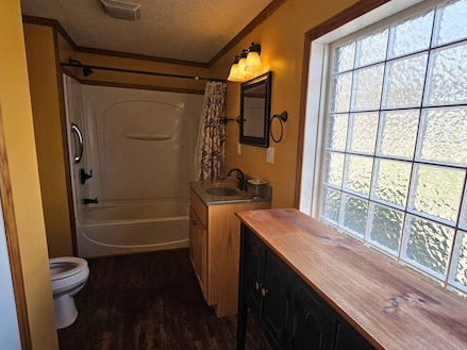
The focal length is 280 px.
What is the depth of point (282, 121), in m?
1.947
